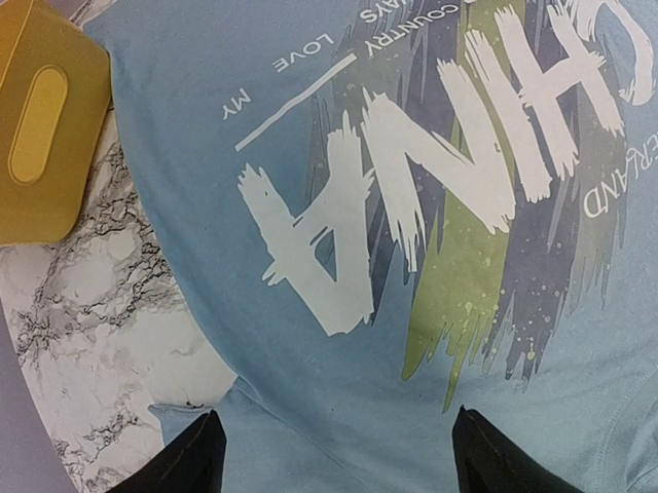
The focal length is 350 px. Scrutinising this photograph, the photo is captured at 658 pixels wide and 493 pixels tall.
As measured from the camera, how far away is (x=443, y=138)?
0.186 m

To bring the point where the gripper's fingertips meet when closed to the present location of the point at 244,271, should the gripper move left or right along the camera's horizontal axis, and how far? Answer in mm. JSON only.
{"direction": "left", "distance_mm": 57}

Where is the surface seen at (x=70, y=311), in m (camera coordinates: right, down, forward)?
(-0.241, 0.053, 0.250)

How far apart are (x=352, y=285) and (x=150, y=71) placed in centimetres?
23.7

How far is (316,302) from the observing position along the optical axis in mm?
199

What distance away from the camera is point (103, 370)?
0.785 ft

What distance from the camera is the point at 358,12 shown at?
19.9 cm

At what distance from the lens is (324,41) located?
0.203 m

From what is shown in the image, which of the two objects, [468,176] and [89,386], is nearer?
[468,176]

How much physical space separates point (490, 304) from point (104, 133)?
32.5cm

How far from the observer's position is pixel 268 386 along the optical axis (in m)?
0.199

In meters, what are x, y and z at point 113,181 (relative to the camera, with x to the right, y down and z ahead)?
(-0.181, -0.059, 0.240)

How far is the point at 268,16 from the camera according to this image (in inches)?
8.39

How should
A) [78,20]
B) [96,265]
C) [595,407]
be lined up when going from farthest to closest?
[78,20] → [96,265] → [595,407]

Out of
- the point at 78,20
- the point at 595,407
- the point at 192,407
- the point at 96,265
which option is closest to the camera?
the point at 595,407

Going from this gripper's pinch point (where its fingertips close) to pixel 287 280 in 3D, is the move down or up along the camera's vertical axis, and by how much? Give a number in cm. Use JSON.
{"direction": "up", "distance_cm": 3.7}

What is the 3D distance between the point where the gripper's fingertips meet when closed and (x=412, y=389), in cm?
10.4

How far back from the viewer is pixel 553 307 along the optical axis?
0.555 ft

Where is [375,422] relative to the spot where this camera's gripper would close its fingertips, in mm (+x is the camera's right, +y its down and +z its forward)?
(23, 47, 95)

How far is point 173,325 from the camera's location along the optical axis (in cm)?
22.3

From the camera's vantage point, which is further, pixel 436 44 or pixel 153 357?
pixel 153 357

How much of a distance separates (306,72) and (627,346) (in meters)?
0.269

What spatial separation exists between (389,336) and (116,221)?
221 millimetres

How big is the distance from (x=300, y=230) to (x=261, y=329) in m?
0.063

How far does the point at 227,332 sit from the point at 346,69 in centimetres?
18.0

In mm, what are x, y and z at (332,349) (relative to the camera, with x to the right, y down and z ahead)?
(-2, 55, 195)

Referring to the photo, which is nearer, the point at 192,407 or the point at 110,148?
the point at 192,407
